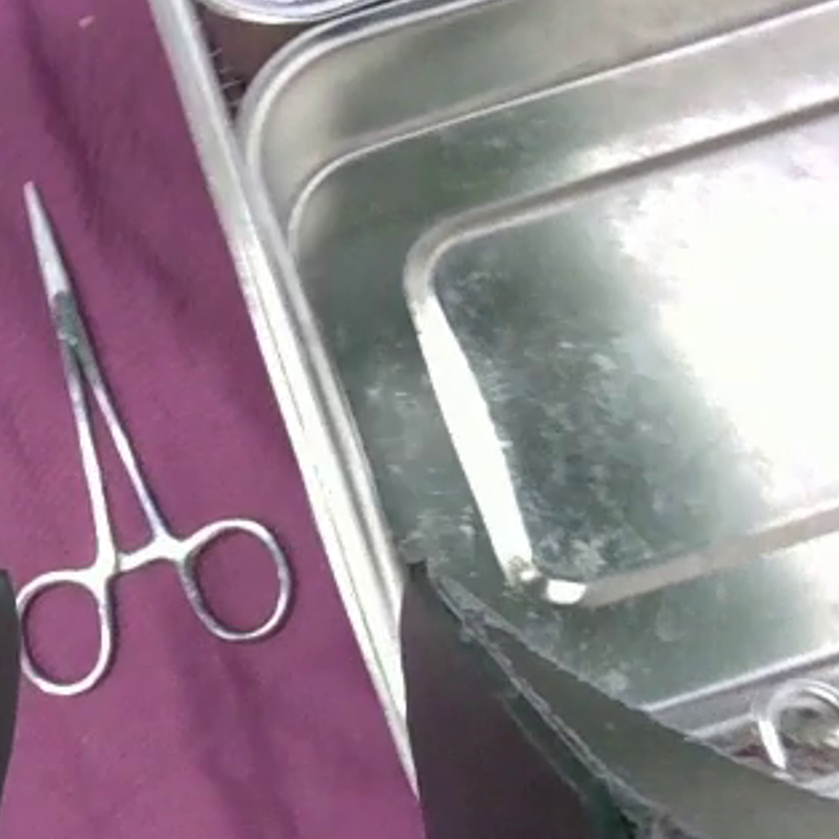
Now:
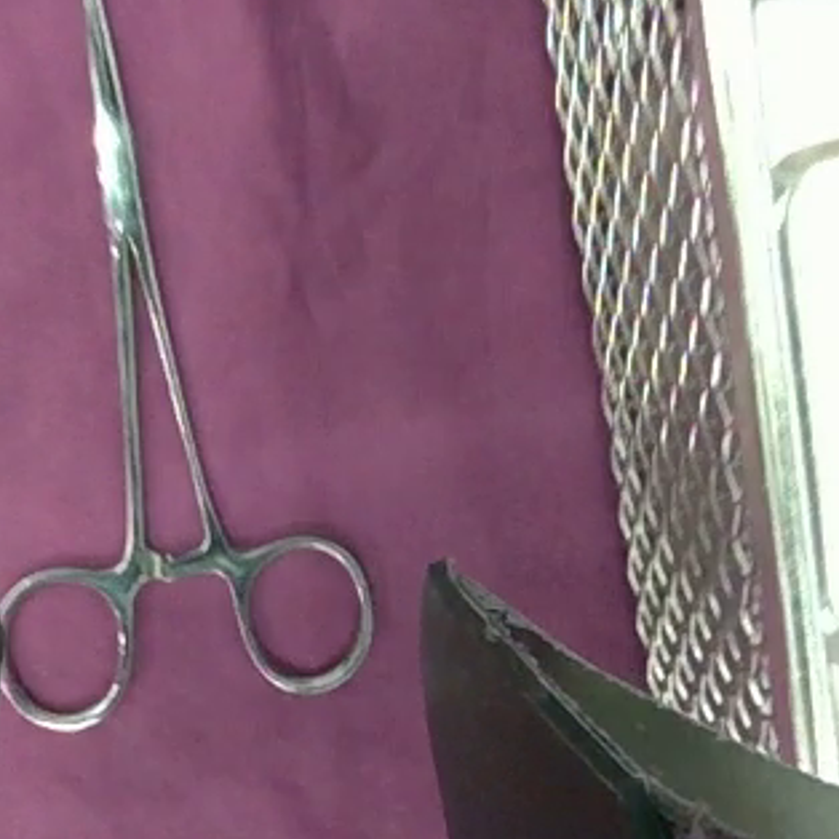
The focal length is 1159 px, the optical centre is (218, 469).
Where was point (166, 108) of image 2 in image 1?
[46, 299]
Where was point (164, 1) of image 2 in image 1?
[34, 237]
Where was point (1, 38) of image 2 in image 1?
out of view
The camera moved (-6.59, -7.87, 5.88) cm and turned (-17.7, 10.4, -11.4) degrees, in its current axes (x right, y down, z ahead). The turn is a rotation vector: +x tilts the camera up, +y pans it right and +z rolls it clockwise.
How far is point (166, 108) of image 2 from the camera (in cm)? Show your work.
In image 1: (46, 299)
Lens distortion: small
With the camera's turn undone = (46, 299) rotated by (17.7, -10.4, 11.4) degrees = (-126, -174)
Shift in x = -126 − 166 = -292 px
Pixels from centre = -126 − 218 = -344 px
Depth = (focal length × move right − pixels from centre × move ahead) / shift = (1159 × (-6.59) − (-344) × 5.88) / (-292) = (-7637.81 − (-2022.72)) / (-292) = -5615.09 / (-292) = 19.2 cm
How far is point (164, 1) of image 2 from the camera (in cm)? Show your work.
In image 1: (34, 237)
Lens distortion: small
With the camera's turn undone = (34, 237) rotated by (17.7, -10.4, 11.4) degrees = (-131, -258)
Shift in x = -131 − 164 = -295 px
Pixels from centre = -131 − 218 = -349 px
Depth = (focal length × move right − pixels from centre × move ahead) / shift = (1159 × (-6.59) − (-349) × 5.88) / (-295) = (-7637.81 − (-2052.12)) / (-295) = -5585.69 / (-295) = 18.9 cm
